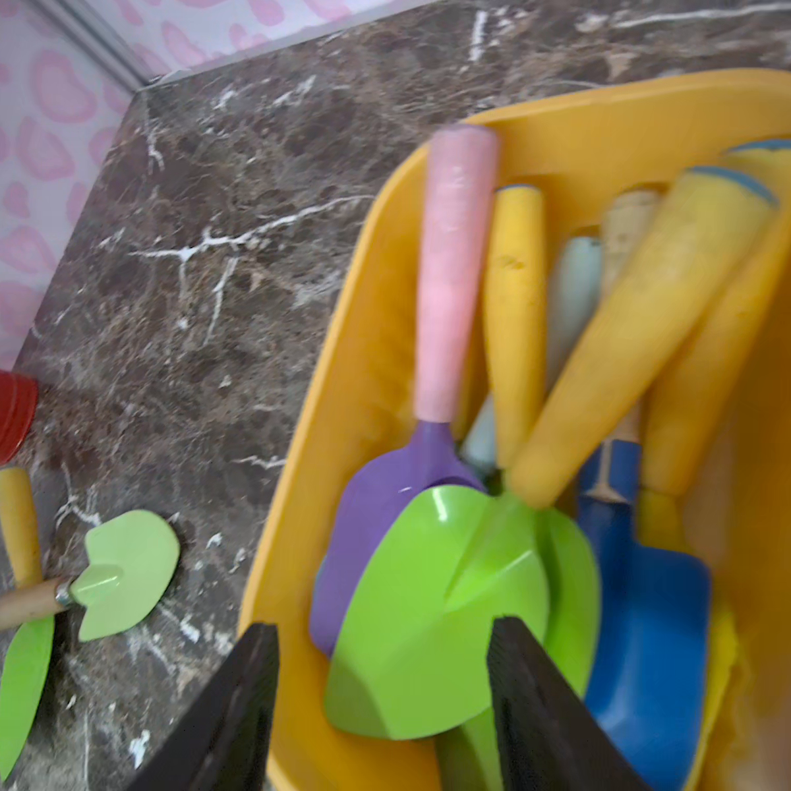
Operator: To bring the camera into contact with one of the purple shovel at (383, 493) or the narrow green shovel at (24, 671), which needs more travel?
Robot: The narrow green shovel.
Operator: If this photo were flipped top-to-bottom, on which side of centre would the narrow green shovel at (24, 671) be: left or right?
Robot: Left.
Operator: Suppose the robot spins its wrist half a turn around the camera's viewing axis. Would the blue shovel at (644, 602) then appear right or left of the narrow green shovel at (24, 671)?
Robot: Left.
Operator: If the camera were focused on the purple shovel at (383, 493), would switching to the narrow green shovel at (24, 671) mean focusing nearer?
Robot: No.
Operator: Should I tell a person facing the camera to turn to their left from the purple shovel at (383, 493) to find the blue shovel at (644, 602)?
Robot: Yes.
